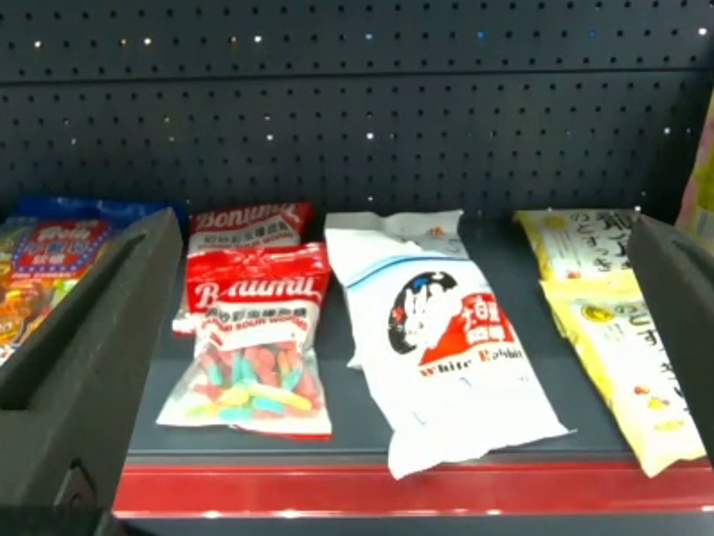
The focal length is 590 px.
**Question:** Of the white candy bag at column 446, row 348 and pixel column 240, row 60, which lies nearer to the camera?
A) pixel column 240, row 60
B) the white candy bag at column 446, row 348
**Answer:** B

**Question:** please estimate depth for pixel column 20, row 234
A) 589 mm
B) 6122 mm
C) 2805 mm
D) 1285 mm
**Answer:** A

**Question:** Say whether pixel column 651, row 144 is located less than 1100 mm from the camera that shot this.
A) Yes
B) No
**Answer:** A

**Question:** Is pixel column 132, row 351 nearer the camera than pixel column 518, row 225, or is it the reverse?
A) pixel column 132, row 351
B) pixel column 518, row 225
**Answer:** A

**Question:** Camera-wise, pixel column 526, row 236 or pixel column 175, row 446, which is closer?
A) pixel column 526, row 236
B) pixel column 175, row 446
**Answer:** B

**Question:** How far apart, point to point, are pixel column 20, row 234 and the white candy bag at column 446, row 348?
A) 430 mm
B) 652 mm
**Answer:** A

